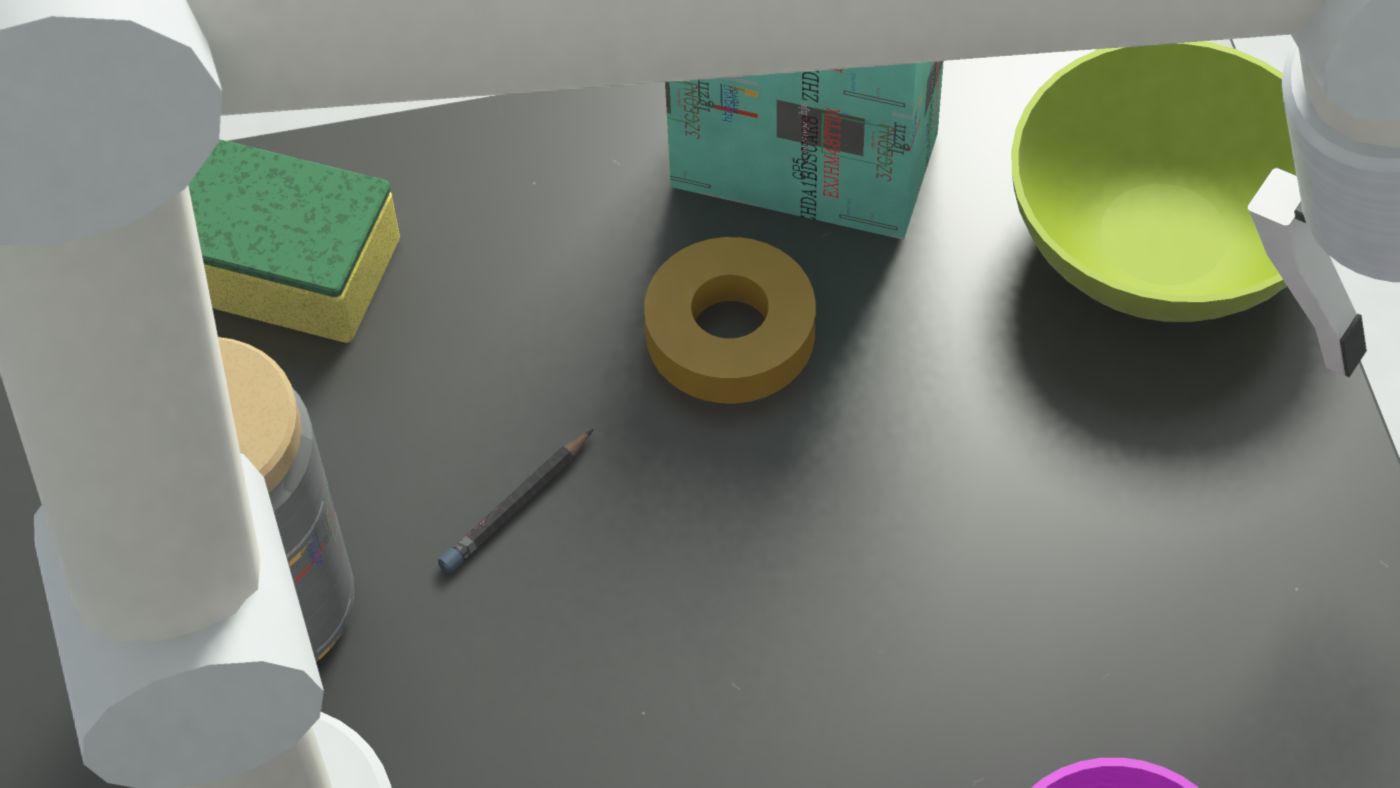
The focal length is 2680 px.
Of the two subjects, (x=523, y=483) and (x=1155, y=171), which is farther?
(x=1155, y=171)

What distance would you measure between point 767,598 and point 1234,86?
0.30 m

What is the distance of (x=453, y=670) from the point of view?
103.3cm

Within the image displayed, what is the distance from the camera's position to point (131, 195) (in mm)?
602

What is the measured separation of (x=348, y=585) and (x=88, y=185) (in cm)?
45.3

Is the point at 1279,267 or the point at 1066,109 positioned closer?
the point at 1279,267

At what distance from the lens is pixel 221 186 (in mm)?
1113

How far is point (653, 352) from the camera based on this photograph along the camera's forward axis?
1101mm

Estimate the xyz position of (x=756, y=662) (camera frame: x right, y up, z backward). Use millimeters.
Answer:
(22, -104, -1032)

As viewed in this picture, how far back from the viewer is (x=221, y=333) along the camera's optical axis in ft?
3.68

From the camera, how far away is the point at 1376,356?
2045 millimetres

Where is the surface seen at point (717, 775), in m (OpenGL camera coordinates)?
(0.007, -0.144, -1.007)

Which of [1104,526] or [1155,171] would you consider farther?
[1155,171]

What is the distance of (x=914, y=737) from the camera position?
101.3cm

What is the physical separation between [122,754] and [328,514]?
0.631ft

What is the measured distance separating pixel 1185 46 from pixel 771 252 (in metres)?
0.20

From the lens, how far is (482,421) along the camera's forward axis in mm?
1095
